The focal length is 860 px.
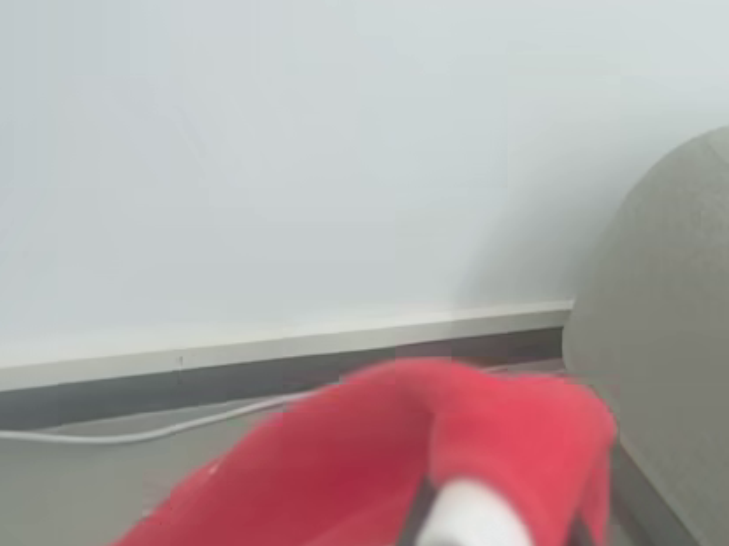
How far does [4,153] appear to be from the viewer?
2.052ft

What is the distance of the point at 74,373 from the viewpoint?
0.731 metres

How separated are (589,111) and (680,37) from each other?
9.7cm

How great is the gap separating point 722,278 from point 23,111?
0.469 metres

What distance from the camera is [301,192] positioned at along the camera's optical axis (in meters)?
0.715

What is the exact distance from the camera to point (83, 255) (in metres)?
0.689

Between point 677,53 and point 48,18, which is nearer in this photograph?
point 48,18

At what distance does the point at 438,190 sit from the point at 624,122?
0.182 m

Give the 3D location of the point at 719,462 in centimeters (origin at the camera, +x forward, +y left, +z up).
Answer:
(54.8, -24.1, -12.6)

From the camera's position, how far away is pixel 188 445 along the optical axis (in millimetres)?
750

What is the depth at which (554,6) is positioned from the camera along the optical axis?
684 millimetres

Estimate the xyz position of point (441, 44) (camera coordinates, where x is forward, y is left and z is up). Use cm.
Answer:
(67.5, -6.1, 17.0)

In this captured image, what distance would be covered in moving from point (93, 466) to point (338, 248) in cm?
26.8

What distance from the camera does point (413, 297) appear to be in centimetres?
82.2

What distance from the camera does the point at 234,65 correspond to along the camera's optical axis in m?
0.639

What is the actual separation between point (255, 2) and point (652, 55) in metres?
0.337

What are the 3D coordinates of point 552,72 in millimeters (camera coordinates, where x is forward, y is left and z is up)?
(720, -155, 164)

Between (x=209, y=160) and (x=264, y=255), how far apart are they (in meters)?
0.098

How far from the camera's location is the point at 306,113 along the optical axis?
676 millimetres
